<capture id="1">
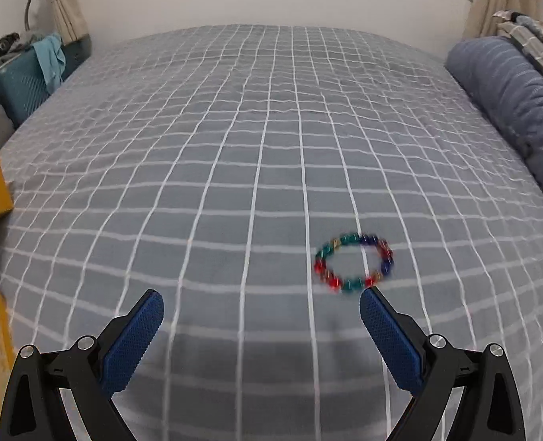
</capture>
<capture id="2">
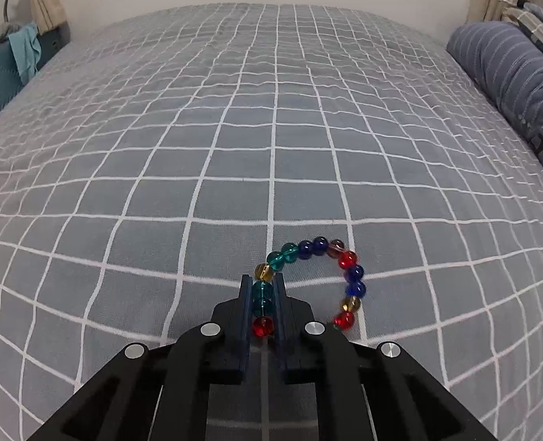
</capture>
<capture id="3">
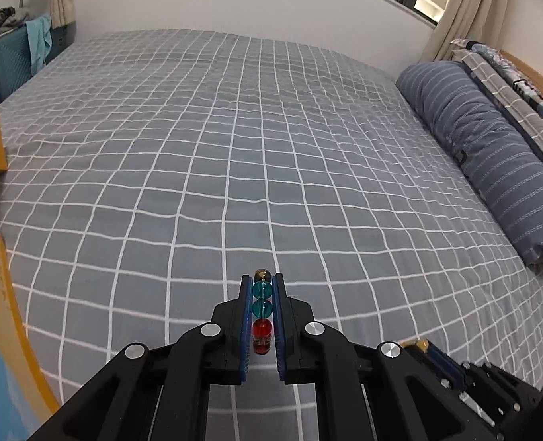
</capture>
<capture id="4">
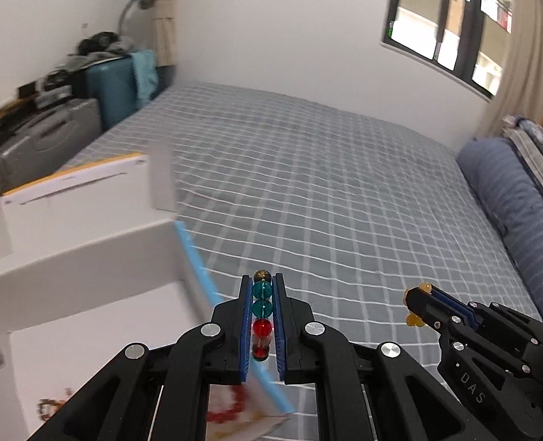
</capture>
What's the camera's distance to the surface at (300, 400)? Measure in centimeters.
23.2 centimetres
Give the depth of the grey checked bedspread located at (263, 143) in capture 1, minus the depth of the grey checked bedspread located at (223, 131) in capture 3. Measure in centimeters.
-8.0 centimetres
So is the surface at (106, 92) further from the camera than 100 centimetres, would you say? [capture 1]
no
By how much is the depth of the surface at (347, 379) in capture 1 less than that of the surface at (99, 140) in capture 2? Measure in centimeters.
6.7 centimetres
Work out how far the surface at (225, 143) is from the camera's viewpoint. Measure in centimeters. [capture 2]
19.1 centimetres
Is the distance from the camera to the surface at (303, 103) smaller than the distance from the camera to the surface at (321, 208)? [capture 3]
no
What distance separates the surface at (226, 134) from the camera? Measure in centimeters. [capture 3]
36.8 centimetres
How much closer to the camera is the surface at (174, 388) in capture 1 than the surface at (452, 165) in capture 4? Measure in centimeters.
77.2 centimetres
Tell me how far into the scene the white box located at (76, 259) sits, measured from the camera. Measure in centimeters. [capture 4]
20.0 centimetres
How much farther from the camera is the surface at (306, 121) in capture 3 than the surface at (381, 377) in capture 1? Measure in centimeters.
34.4 centimetres
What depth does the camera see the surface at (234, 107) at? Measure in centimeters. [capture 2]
23.1 centimetres
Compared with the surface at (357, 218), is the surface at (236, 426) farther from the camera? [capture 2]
no
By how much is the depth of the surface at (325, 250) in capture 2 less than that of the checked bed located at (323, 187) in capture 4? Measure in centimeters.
47.5 centimetres
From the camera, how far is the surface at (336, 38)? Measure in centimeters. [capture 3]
80.9 centimetres
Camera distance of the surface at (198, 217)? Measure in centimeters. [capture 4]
44.8 centimetres
